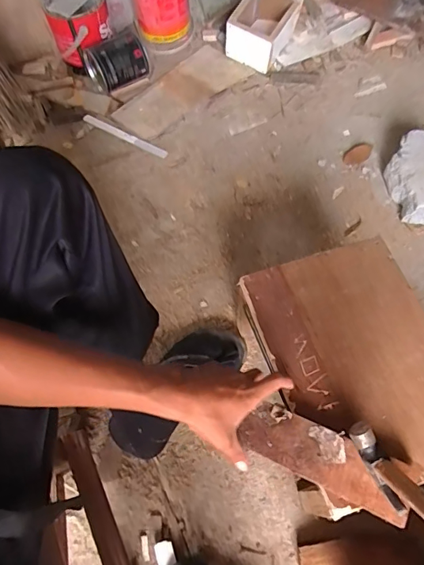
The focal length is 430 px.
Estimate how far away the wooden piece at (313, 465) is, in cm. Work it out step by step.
Endpoints: (243, 421), (408, 515)
Actual span ≈ 21.9 cm
Apparent span = √((408 - 243)² + (515 - 421)²) = 190 px
Distance from the camera = focal length · actual span / apparent span = 430 · 21.9 / 190 = 49.6 cm
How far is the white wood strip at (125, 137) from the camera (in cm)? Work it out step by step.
Endpoints: (84, 116), (167, 156)
Actual span ≈ 22.3 cm
Apparent span = √((167 - 84)² + (156 - 116)²) = 92 px
Distance from the camera = focal length · actual span / apparent span = 430 · 22.3 / 92 = 104.2 cm
